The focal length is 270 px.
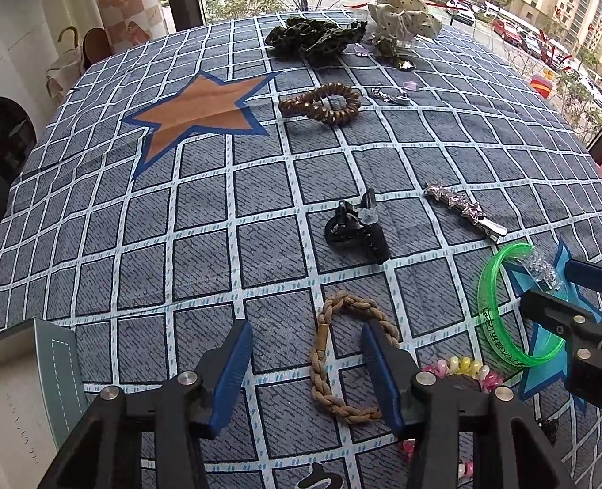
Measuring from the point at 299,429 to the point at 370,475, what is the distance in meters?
0.04

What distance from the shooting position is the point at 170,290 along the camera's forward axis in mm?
135

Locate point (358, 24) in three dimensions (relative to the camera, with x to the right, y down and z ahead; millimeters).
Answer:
(74, -296, 270)

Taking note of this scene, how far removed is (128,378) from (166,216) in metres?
0.10

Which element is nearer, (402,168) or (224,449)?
(224,449)

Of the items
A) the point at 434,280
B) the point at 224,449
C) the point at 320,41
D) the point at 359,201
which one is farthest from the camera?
the point at 320,41

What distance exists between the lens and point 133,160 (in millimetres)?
183

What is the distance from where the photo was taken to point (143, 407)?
0.06m

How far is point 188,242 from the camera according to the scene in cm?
14.8

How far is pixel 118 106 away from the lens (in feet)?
0.75

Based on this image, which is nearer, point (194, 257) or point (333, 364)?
point (333, 364)

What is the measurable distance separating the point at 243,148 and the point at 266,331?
0.406ft

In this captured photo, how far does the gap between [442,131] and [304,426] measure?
9.00 inches

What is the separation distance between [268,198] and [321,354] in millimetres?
94

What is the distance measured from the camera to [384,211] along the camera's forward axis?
0.507ft

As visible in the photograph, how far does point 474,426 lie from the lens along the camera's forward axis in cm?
5.4

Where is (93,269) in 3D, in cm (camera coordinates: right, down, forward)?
(-13.7, 1.5, 14.2)

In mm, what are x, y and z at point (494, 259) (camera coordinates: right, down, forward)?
(113, 7, 131)

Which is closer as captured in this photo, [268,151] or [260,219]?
[260,219]

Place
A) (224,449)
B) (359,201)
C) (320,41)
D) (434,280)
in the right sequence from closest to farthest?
(224,449) → (434,280) → (359,201) → (320,41)

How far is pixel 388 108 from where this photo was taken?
0.654 feet

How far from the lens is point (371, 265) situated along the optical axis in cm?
13.9

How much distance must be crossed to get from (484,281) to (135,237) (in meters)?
0.21
